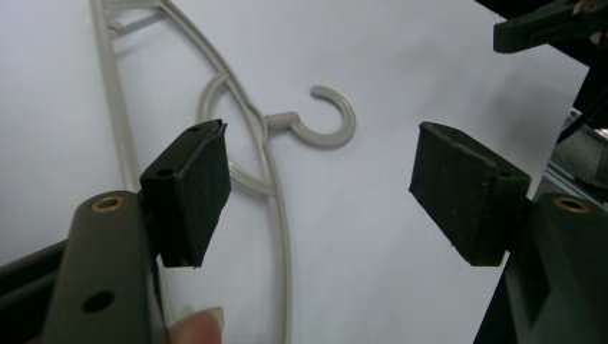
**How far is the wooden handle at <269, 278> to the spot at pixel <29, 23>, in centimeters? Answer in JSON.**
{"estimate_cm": null}

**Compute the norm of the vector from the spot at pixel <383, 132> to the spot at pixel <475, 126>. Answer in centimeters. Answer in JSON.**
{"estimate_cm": 10.4}

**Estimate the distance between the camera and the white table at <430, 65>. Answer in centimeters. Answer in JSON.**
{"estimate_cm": 34.0}

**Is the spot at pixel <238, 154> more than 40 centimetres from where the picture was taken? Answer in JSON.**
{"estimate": false}

